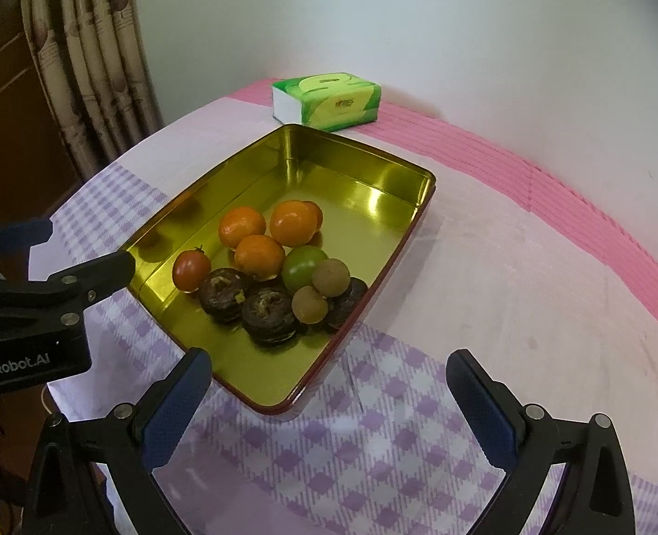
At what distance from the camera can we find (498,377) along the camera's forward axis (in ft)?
0.581

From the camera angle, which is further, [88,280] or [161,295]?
[161,295]

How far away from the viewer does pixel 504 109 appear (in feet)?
1.106

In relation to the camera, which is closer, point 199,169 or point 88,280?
point 88,280

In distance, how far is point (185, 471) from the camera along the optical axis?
0.436 feet

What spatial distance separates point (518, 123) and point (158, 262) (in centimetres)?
52.0

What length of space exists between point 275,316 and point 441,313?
126 millimetres

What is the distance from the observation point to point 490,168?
1.114 ft

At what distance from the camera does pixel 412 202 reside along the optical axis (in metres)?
0.274

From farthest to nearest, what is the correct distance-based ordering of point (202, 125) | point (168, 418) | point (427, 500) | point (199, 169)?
point (202, 125), point (199, 169), point (427, 500), point (168, 418)

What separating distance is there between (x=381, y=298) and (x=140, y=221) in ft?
0.858

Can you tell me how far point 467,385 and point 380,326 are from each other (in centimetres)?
11.8

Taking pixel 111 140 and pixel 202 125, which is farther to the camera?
pixel 111 140

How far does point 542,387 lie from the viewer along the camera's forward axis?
0.169m

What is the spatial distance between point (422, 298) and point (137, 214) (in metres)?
0.308

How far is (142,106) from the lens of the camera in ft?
2.620

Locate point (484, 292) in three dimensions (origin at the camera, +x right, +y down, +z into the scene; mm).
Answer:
(136, 22, 221)

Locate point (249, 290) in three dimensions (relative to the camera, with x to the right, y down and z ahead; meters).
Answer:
(-0.059, 0.017, 0.206)

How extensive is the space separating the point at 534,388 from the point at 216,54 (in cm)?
90.0

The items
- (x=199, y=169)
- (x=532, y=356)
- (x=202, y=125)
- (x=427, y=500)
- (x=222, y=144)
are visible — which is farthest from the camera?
(x=202, y=125)

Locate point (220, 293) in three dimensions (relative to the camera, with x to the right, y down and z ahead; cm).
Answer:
(-7.6, 1.8, 18.9)

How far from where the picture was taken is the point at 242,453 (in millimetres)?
146

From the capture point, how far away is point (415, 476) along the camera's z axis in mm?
139
